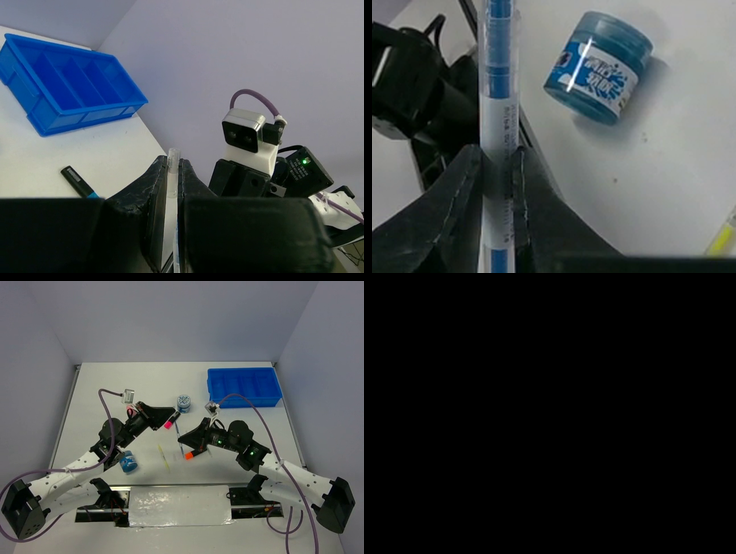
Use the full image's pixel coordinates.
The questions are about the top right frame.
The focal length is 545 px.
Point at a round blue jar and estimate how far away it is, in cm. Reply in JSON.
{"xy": [596, 70], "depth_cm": 40.7}
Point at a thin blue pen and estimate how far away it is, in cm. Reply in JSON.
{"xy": [497, 53], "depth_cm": 12.9}
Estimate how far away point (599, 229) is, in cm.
40.6
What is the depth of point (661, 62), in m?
0.441
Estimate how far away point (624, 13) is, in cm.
49.6
